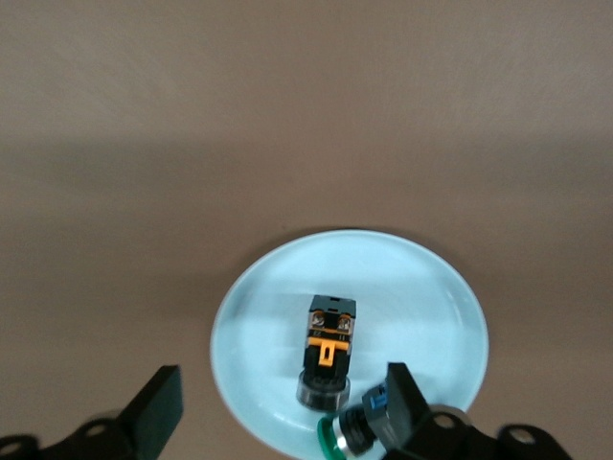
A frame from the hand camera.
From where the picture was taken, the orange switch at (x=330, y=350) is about 22.9 centimeters away.
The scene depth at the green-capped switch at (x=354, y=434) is 26.3 centimeters.
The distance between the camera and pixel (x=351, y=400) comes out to 28.3 centimeters.
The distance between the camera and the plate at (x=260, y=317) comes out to 26.7 centimeters.
